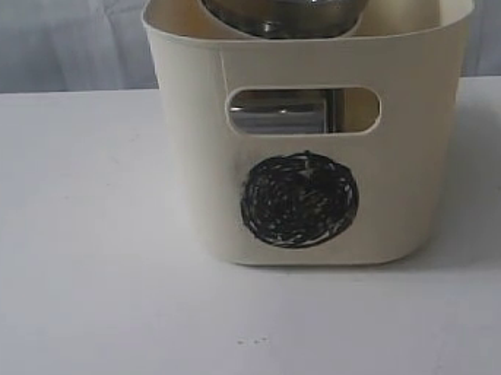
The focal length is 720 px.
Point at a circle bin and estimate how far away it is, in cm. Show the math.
Pixel: (335, 186)
Opposite edges: (165, 119), (452, 119)
Size in the image = 452 - 165 = 287 px
Physical size: about 15.8 cm
Depth = focal length * physical size / size in the image = 720 * 15.8 / 287 = 39.6 cm
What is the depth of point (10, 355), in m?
0.384
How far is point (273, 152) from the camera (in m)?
0.386
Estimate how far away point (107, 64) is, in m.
0.748
